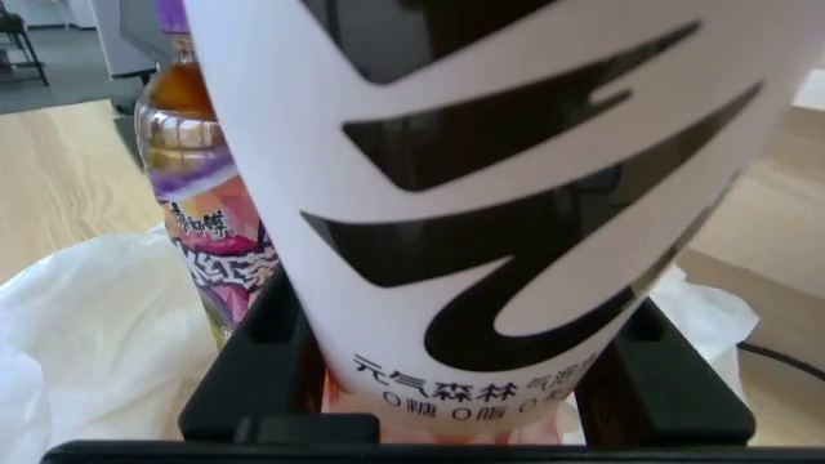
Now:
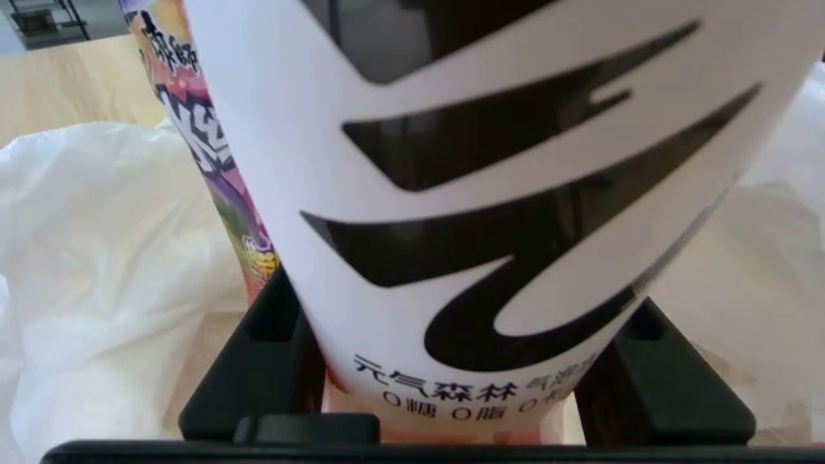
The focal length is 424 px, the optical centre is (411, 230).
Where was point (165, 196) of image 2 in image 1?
[154, 286]
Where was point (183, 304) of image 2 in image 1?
[163, 374]
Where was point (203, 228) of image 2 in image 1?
[182, 308]
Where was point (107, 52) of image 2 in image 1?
[78, 113]
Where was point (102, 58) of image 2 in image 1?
[73, 119]
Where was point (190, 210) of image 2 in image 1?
[173, 296]
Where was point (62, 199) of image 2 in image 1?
[77, 295]
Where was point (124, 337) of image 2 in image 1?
[114, 404]
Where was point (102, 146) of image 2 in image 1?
[110, 251]
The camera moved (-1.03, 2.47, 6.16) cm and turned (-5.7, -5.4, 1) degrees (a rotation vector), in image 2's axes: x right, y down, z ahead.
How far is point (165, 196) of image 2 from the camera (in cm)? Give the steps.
Same point in image 1: (154, 286)
Lens distortion: small
Without the rotation = (154, 286) rotated by (5.7, 5.4, -1) degrees = (208, 246)
Disparity in y = 246 - 196 = 50 px
Pixels from centre = 246 - 230 = 16 px
Depth = (focal length * move down - pixels from centre * move ahead) / disparity = (424 * 2.47 - 16 * 6.16) / 50 = (1047.28 - 98.56) / 50 = 948.72 / 50 = 19.0 cm
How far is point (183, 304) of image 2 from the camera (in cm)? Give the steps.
Same point in image 1: (163, 374)
Lens distortion: small
Without the rotation = (163, 374) rotated by (5.7, 5.4, -1) degrees = (222, 326)
Disparity in x = 222 - 183 = 39 px
Pixels from centre = 222 - 411 = -189 px
Depth = (focal length * move right - pixels from centre * move ahead) / disparity = (424 * (-1.03) - (-189) * 6.16) / 39 = (-436.72 - (-1164.24)) / 39 = 727.52 / 39 = 18.7 cm
